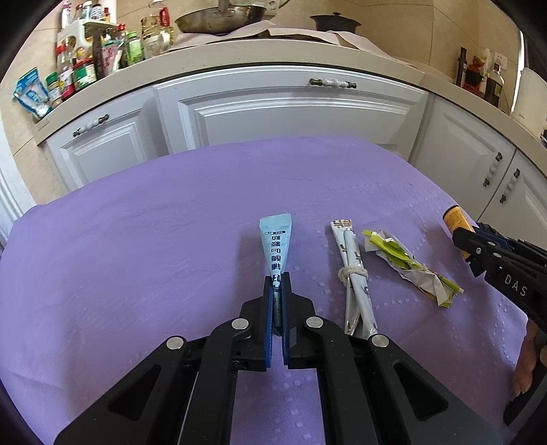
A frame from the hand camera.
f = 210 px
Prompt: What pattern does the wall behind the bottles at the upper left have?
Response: A grid of small square tiles

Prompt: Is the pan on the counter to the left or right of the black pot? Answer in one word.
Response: Left

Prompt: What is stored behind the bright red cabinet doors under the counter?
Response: The cabinet doors are white, and they're closed.

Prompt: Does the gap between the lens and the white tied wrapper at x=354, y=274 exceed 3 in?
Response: Yes.

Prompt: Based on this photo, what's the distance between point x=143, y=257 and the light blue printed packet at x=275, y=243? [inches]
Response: 5 in.

